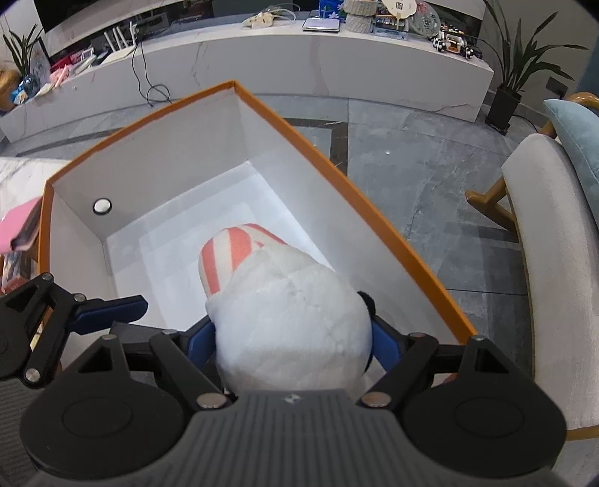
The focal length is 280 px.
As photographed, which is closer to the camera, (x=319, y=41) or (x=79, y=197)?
(x=79, y=197)

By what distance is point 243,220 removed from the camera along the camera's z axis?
286 millimetres

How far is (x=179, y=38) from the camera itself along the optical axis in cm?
96.3

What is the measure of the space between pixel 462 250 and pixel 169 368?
0.844 metres

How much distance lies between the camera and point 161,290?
25.1 centimetres

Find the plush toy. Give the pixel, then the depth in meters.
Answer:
(288, 322), 0.097 meters

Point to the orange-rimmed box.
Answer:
(337, 176)

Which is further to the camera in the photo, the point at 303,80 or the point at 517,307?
the point at 303,80

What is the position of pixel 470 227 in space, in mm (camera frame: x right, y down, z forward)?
(553, -79, 762)

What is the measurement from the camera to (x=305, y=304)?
100mm

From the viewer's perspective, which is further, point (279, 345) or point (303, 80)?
point (303, 80)

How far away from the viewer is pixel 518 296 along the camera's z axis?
2.110ft

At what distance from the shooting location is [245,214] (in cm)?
29.0

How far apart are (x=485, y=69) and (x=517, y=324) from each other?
1014 mm

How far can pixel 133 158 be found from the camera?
0.231 m

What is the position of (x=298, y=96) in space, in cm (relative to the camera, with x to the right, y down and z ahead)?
(1.2, -69.0, 111.0)

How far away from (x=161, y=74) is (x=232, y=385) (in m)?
1.439

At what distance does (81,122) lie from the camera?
1.216 meters

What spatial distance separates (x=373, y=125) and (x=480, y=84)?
57.1 centimetres
